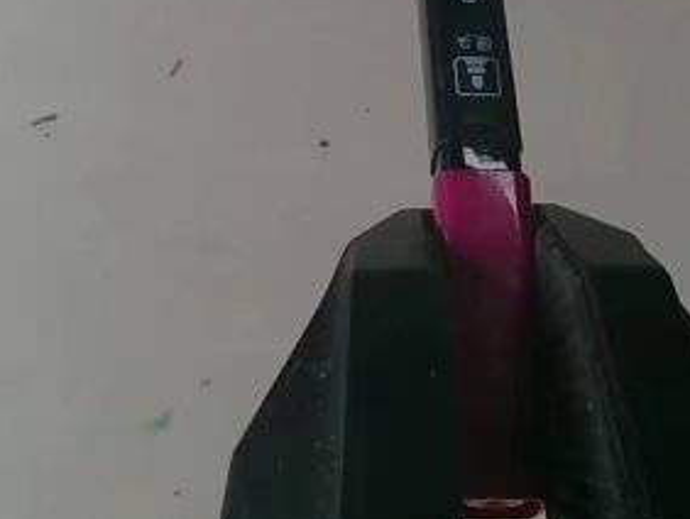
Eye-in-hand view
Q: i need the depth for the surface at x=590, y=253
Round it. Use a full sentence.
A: The camera sees the surface at x=590, y=253 at a depth of 8cm.
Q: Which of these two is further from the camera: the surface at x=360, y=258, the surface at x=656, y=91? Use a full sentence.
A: Between the surface at x=360, y=258 and the surface at x=656, y=91, the greater distance from the camera belongs to the surface at x=656, y=91.
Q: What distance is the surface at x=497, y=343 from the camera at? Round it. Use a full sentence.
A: The surface at x=497, y=343 sits 9cm from the camera.
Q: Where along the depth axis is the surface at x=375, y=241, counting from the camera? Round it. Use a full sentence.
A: The depth of the surface at x=375, y=241 is 8cm.
